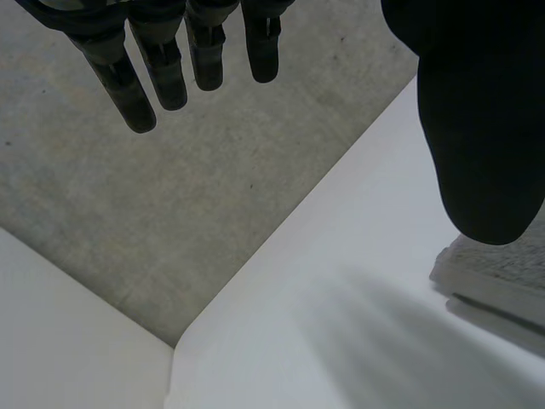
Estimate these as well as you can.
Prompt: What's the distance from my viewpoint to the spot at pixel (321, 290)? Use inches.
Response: 16.4 in

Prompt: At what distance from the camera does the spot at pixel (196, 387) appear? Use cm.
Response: 48.1 cm

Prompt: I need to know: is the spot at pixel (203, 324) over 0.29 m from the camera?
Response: yes

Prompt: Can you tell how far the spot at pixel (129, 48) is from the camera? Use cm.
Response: 59.3 cm

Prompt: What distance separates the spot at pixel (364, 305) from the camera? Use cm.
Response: 33.9 cm

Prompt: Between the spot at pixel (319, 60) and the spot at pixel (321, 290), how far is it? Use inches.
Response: 18.8 in

